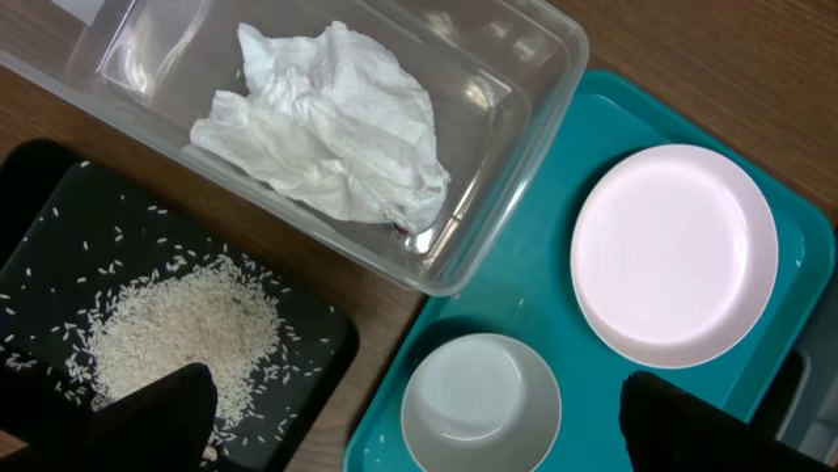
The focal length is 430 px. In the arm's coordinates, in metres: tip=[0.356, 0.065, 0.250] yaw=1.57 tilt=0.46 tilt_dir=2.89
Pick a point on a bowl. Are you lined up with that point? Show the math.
Bowl: at (481, 404)
Where the gripper would land: (380, 274)
Error right in the image ≈ 0.085 m
Error up in the image ≈ -0.110 m
Image right, in the arm's axes = (cos(yaw), sin(yaw)) = (cos(1.57), sin(1.57)) = (0.001, 1.000)
Image up, in the arm's axes = (-sin(yaw), cos(yaw)) = (-1.000, 0.001)
Move = error right × image right + error up × image up = 0.085 × (0.001, 1.000) + (-0.110) × (-1.000, 0.001) = (0.110, 0.085) m
Goal = tip + move = (0.356, 0.065) + (0.110, 0.085) = (0.466, 0.150) m
Distance to move = √(0.110² + 0.085²) = 0.139 m
Lined up (within 0.02 m)? 0.139 ≥ 0.02, so no
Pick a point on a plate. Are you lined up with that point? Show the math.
Plate: at (673, 247)
Where the gripper would land: (380, 274)
Error right in the image ≈ 0.257 m
Error up in the image ≈ 0.023 m
Image right, in the arm's axes = (cos(yaw), sin(yaw)) = (cos(1.57), sin(1.57)) = (0.001, 1.000)
Image up, in the arm's axes = (-sin(yaw), cos(yaw)) = (-1.000, 0.001)
Move = error right × image right + error up × image up = 0.257 × (0.001, 1.000) + 0.023 × (-1.000, 0.001) = (-0.023, 0.257) m
Goal = tip + move = (0.356, 0.065) + (-0.023, 0.257) = (0.333, 0.322) m
Distance to move = √((-0.023)² + 0.257²) = 0.258 m
Lined up (within 0.02 m)? 0.258 ≥ 0.02, so no
